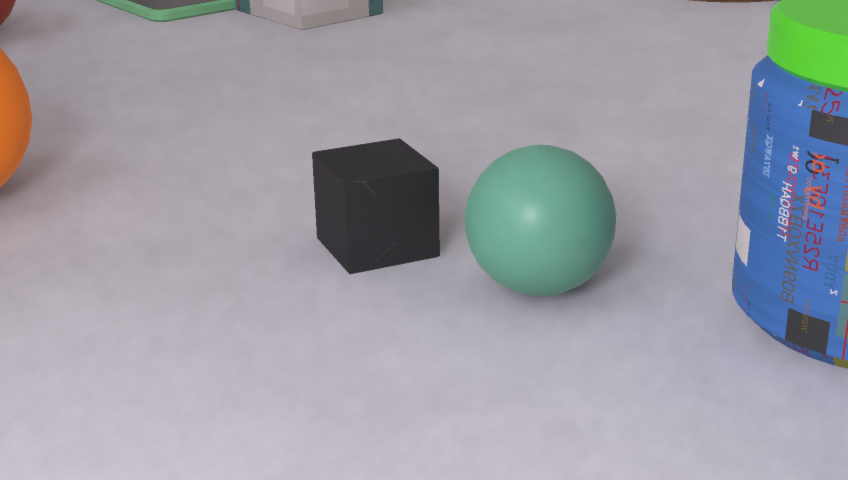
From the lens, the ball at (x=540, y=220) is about 36.3 cm away.
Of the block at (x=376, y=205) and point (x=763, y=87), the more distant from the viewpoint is the block at (x=376, y=205).
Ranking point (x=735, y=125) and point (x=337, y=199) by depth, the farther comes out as point (x=735, y=125).
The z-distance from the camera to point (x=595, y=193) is 37.0 cm.
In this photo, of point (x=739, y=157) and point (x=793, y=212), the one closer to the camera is point (x=793, y=212).
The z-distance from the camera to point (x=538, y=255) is 36.6 cm.
